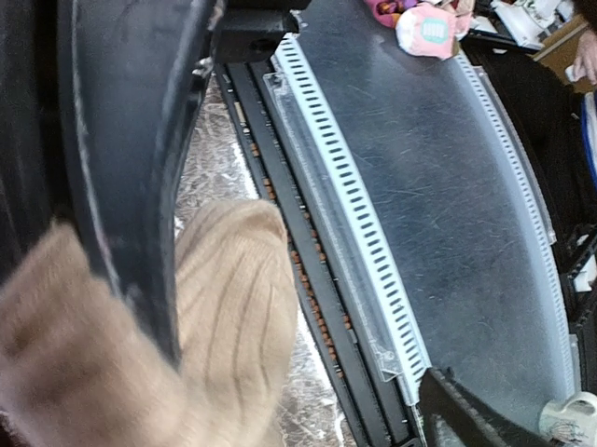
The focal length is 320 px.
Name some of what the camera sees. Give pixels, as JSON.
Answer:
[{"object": "sock", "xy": [225, 308]}]

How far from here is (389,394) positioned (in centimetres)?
33.7

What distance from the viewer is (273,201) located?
0.352 m

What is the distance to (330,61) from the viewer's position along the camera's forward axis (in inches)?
16.27

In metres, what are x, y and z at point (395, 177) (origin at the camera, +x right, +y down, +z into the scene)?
(0.137, -0.062, 0.398)

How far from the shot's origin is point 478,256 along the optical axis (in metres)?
0.412

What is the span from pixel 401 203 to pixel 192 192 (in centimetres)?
25.3

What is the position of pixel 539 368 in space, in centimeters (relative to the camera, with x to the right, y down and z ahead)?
(45.0, 26.0, 41.6)

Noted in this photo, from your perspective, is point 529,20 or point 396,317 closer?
point 396,317

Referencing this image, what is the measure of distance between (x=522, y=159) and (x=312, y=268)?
1.598 feet

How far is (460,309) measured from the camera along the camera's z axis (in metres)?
0.385

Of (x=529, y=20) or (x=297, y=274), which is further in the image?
(x=529, y=20)

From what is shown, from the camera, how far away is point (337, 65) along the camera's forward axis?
415 mm

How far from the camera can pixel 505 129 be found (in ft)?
1.651

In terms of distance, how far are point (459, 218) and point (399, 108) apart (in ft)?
0.594

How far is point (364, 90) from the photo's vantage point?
0.417 metres

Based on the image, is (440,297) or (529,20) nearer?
(440,297)

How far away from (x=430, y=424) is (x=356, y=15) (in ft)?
1.860
